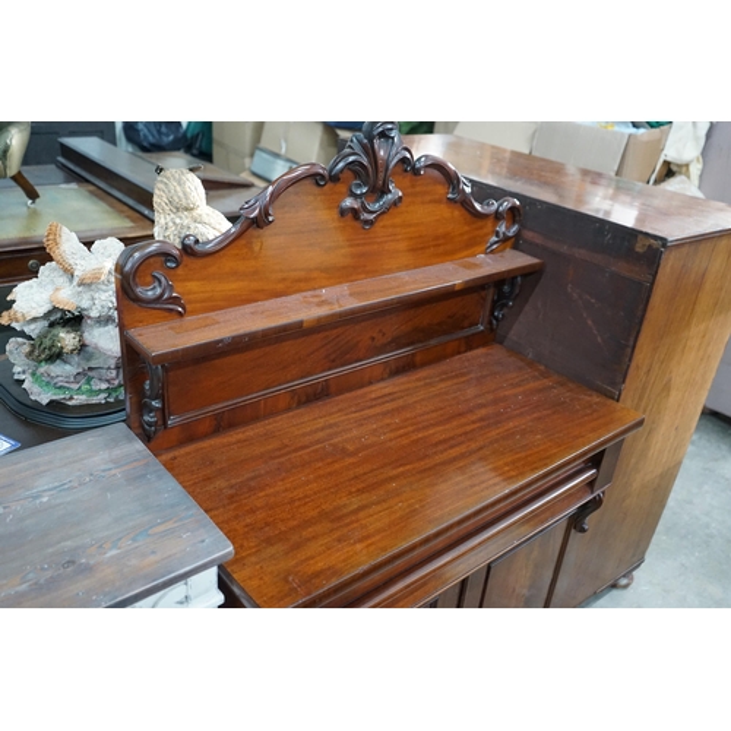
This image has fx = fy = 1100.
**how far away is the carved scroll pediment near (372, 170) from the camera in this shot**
Somewhere near 2241 mm.

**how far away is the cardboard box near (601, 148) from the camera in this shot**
Somewhere near 3994 mm.

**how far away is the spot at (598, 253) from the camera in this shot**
Somewhere near 2469 mm.

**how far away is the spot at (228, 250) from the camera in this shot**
Somewhere near 2104 mm.

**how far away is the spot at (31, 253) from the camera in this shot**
Somewhere near 3414 mm.

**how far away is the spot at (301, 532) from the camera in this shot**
Somewhere near 2000 mm.

